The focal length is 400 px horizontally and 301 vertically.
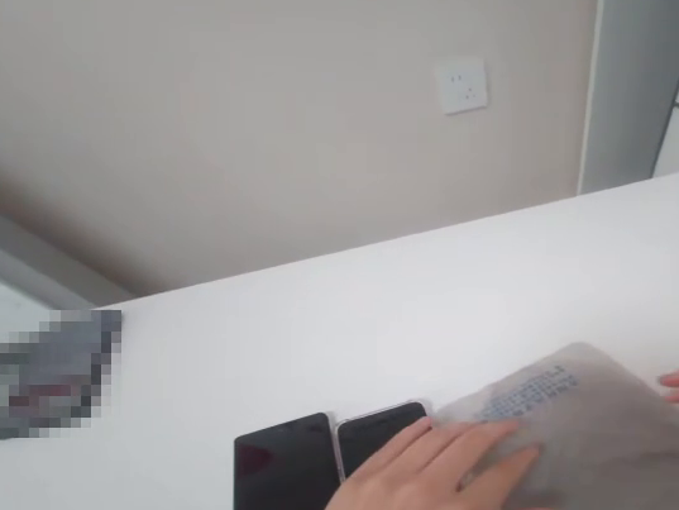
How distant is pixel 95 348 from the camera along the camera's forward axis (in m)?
0.497

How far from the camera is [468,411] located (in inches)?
10.56

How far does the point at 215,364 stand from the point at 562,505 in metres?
0.375

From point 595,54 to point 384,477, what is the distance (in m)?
0.879

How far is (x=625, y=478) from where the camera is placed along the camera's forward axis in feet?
0.594

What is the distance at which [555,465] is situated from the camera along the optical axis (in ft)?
0.675

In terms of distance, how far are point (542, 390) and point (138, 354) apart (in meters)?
0.422

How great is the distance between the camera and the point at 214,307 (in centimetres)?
49.1

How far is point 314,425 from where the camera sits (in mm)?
298

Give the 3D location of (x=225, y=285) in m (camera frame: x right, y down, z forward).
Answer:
(-0.113, 0.049, 0.495)

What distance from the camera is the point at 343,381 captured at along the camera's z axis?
390mm

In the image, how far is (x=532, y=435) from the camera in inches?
8.92

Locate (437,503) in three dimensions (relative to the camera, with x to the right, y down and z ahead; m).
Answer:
(0.040, 0.146, 0.153)

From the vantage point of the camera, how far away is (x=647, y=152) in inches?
26.04

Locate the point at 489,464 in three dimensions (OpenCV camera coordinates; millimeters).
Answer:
(73, 142, 174)
